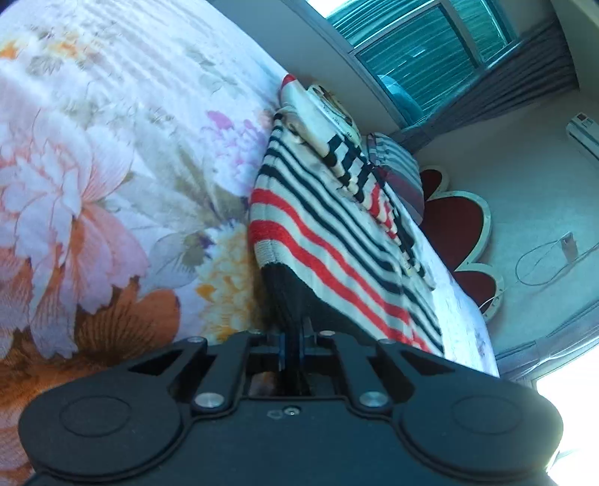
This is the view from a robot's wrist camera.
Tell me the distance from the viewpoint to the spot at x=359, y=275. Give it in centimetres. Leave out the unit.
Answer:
27.8
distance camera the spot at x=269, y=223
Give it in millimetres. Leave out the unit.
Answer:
187
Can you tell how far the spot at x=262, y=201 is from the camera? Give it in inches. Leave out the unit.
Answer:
7.7
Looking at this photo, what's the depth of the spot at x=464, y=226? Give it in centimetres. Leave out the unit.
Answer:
161.2
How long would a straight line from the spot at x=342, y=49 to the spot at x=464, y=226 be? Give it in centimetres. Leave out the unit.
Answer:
147.4
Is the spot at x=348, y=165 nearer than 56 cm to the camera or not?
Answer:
yep
